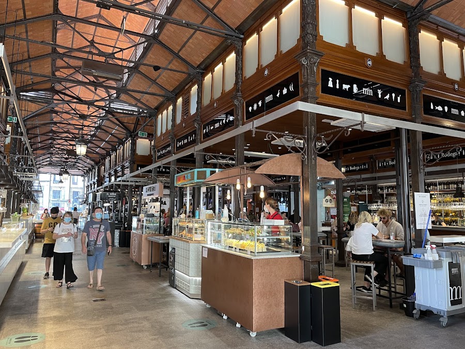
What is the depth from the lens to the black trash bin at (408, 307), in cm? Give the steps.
Edges: (409, 297), (409, 317)
Actual span parallel to the image plane: about 33.0 cm
Apparent span = 317 - 297 = 20 px
Focal length: about 340 px
Distance from the camera = focal length * actual span / apparent span = 340 * 33.0 / 20 = 561.0 cm
